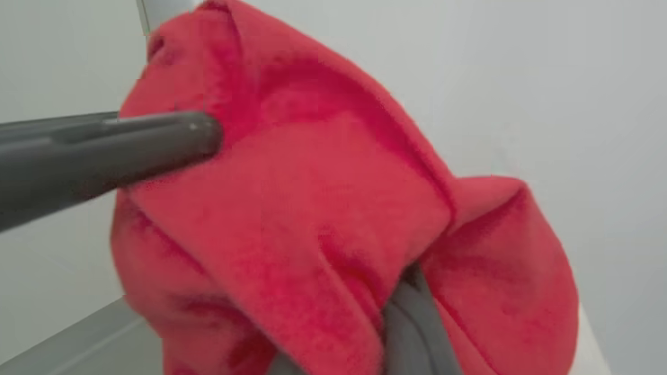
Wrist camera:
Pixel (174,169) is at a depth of 4.0 inches.
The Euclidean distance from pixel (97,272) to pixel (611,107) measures 32.1 inches.
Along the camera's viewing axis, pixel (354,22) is 26.3 inches out.
